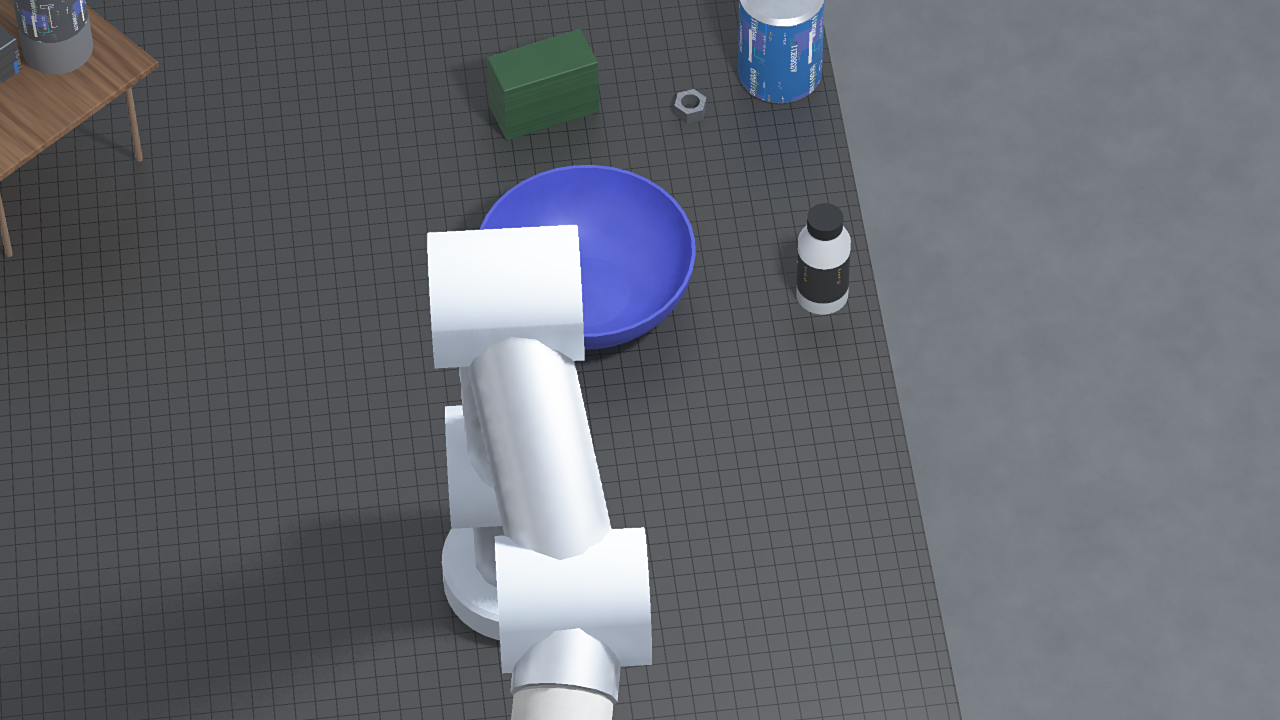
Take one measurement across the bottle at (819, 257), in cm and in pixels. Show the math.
Real size: about 4.3 cm
Opposite edges: (797, 257), (849, 259)
Apparent size = sqrt((849 - 797)^2 + (259 - 257)^2) = 52 px
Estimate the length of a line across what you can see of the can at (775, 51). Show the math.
Real size: about 7.3 cm
Opposite edges: (738, 51), (822, 51)
Apparent size = 822 - 738 = 84 px
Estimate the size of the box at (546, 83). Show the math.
Real size: about 9.9 cm
Opposite edges: (489, 101), (597, 68)
Apparent size = sqrt((597 - 489)^2 + (101 - 68)^2) = 113 px
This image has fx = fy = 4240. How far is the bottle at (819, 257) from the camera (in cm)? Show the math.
Distance from the camera = focal length * real size / apparent size = 4240 * 4.3 / 52 = 350.6 cm
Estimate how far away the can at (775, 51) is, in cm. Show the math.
Distance from the camera = focal length * real size / apparent size = 4240 * 7.3 / 84 = 368.5 cm
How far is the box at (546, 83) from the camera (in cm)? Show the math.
Distance from the camera = focal length * real size / apparent size = 4240 * 9.9 / 113 = 371.5 cm
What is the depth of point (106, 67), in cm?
358.7
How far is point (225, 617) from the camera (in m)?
3.409
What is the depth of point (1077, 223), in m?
4.446
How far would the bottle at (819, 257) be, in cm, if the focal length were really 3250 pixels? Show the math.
Distance from the camera = focal length * real size / apparent size = 3250 * 4.3 / 52 = 268.8 cm
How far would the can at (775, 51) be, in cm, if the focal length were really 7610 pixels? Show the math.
Distance from the camera = focal length * real size / apparent size = 7610 * 7.3 / 84 = 661.3 cm
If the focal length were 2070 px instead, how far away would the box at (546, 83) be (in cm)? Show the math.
Distance from the camera = focal length * real size / apparent size = 2070 * 9.9 / 113 = 181.4 cm
